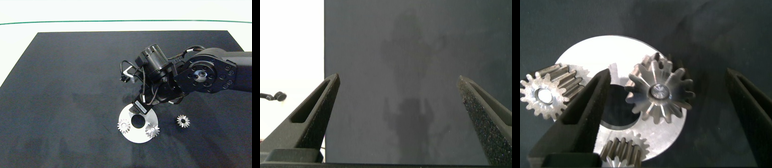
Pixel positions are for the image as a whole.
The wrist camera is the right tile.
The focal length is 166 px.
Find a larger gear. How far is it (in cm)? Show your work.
Position in the image: (543, 93)
Endpoints: (531, 108), (567, 65)
Apparent span = sqrt((567 - 531)^2 + (108 - 65)^2) = 56 px
Real span ≈ 4.7 cm
Depth = focal length * real span / apparent span = 166 * 4.7 / 56 = 13.9 cm
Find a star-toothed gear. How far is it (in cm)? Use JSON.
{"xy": [660, 93], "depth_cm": 11.0}
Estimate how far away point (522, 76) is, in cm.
16.3
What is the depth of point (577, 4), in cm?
13.7
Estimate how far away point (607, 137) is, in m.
0.169
